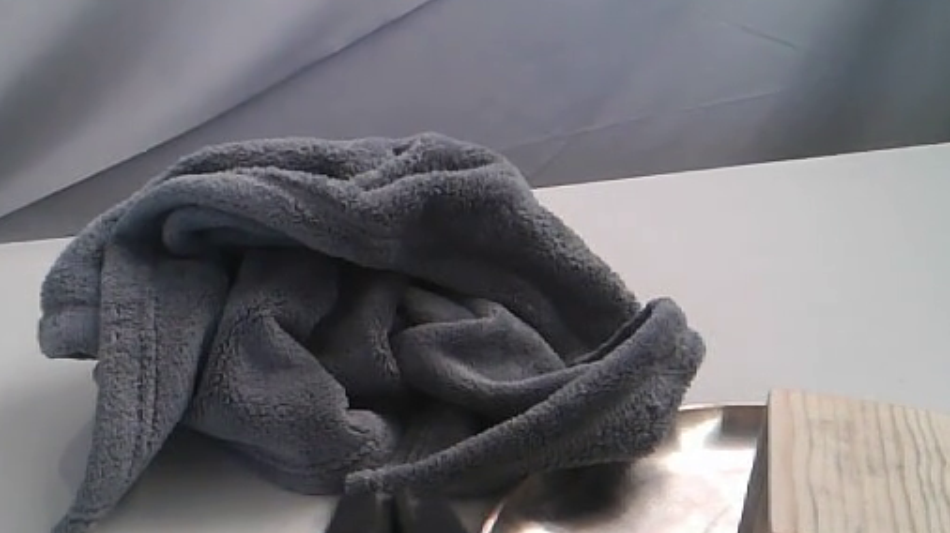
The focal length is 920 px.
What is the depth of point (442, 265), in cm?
45.5
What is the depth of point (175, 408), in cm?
40.7
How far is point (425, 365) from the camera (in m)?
0.429
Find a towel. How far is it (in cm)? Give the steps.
Position in the image: (368, 312)
Endpoints: (48, 356), (624, 285)
Apparent size = sqrt((624 - 48)^2 + (356 - 285)^2) = 580 px
Actual size: about 28.2 cm
Distance from the camera = focal length * actual size / apparent size = 920 * 28.2 / 580 = 44.7 cm
